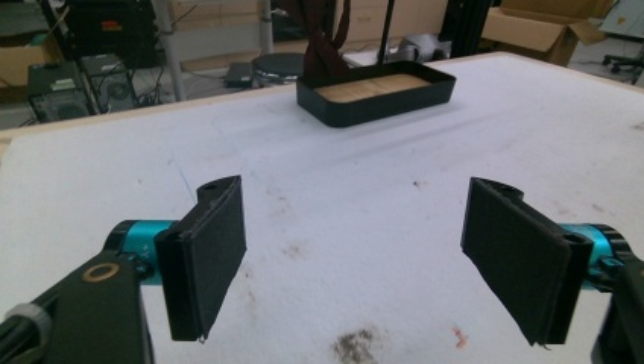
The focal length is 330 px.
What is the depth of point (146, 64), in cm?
242.9
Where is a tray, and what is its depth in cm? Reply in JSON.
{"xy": [360, 105], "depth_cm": 36.0}
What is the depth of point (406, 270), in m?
0.21
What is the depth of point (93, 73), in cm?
136.4
